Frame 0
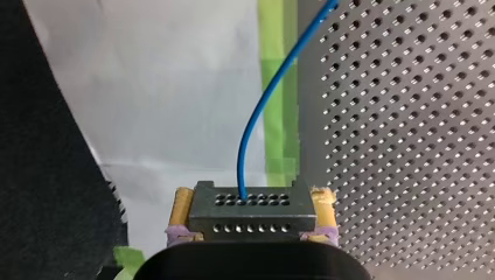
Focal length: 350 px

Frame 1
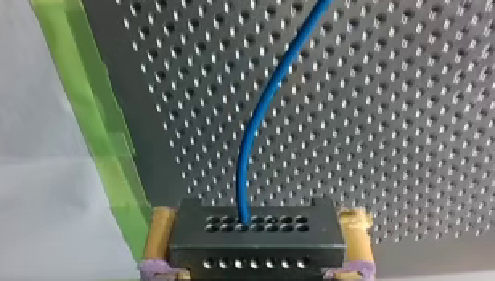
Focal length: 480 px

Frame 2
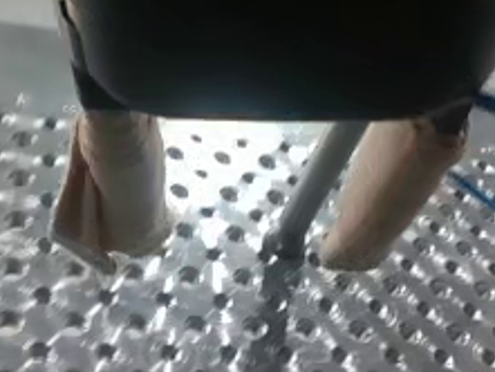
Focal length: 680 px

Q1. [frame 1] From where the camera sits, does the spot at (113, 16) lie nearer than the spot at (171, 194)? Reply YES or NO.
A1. YES

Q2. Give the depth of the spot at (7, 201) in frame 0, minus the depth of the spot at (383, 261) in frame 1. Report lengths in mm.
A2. -96 mm

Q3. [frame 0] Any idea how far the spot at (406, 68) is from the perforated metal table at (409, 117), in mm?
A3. 54 mm

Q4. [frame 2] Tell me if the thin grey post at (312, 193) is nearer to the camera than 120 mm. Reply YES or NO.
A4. NO

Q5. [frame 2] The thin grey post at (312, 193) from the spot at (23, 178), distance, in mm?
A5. 106 mm

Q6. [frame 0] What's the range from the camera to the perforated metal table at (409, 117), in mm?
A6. 382 mm

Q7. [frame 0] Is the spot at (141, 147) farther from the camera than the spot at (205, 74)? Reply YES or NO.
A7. YES

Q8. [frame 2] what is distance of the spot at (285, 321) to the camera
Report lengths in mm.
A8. 238 mm

